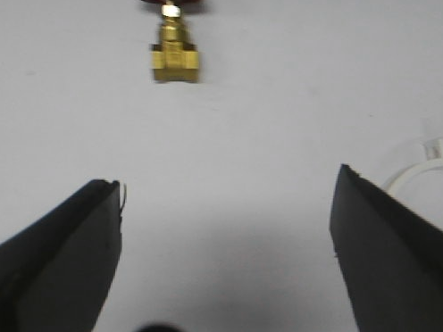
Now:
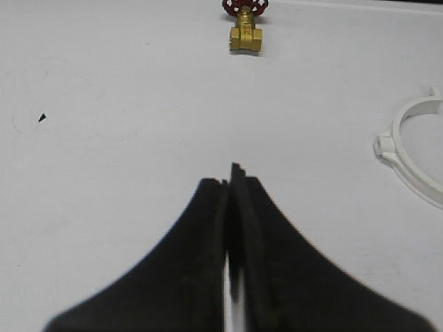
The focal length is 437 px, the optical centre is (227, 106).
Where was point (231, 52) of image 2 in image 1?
[156, 81]
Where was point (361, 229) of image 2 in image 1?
out of view
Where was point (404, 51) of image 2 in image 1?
[406, 49]
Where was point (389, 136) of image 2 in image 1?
hidden
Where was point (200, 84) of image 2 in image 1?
[110, 147]
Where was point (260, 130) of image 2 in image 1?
[194, 225]
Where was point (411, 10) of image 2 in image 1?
out of view
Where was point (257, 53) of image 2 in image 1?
[194, 80]
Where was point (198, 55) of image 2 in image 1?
[106, 90]
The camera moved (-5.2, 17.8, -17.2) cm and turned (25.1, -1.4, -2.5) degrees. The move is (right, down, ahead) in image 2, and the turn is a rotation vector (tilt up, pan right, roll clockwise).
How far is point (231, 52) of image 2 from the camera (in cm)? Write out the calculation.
Same point in image 1: (156, 81)
Lens distortion: small
Corrected for the turn = (156, 81) rotated by (-25.1, 1.4, 2.5) degrees = (159, 277)
Disparity in y = 277 - 52 = 225 px
Pixels from centre = 277 - 106 = 171 px
Depth = (focal length × move down - pixels from centre × move ahead) / disparity = (437 × 17.8 - 171 × (-17.2)) / 225 = (7778.6 - (-2941.2)) / 225 = 10719.8 / 225 = 47.6 cm
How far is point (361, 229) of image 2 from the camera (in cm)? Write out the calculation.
Same point in image 1: out of view, so can't triangulate
Depth by eye ≈ 35.1 cm
